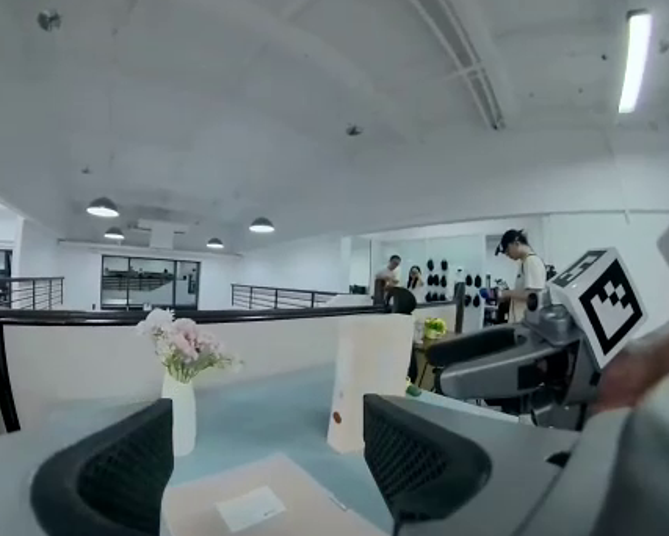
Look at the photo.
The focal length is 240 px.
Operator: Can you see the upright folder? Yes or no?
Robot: yes
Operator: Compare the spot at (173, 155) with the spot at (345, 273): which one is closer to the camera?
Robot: the spot at (173, 155)
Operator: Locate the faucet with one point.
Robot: not found
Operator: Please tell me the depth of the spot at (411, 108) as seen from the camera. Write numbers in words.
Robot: three hundred ten centimetres
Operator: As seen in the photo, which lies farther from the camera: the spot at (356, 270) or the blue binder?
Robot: not found
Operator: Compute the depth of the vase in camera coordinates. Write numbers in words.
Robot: thirty-four centimetres
